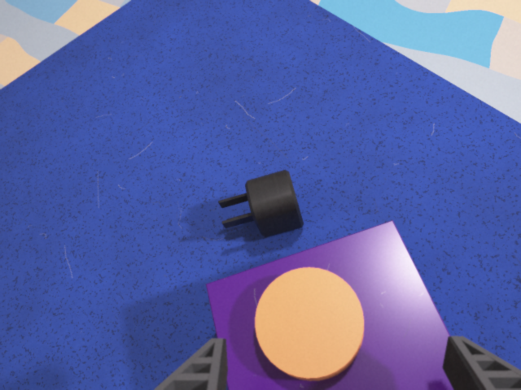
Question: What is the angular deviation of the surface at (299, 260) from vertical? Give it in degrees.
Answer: 90°

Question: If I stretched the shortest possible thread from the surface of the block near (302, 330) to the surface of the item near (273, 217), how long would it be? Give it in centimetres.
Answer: 3 cm

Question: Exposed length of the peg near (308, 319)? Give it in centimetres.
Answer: 1 cm

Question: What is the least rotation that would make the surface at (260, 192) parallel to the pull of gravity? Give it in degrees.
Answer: 90°

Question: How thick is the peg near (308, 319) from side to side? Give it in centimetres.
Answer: 4 cm

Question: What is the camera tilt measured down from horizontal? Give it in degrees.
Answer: 59°

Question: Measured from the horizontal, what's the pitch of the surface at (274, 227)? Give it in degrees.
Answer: 90°

